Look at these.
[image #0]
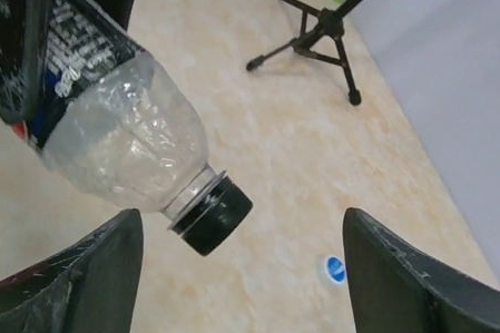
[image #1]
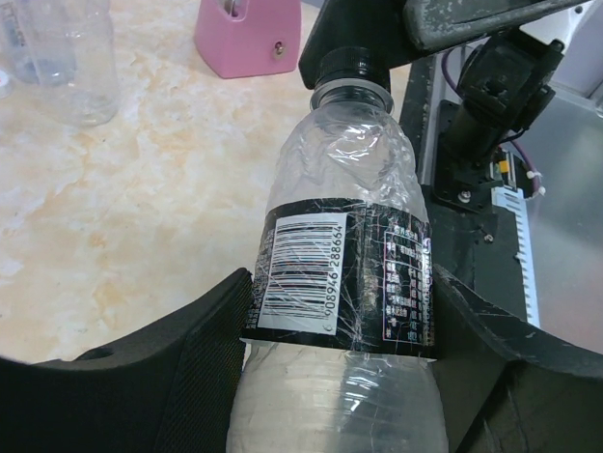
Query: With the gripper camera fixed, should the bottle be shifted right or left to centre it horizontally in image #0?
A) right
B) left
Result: A
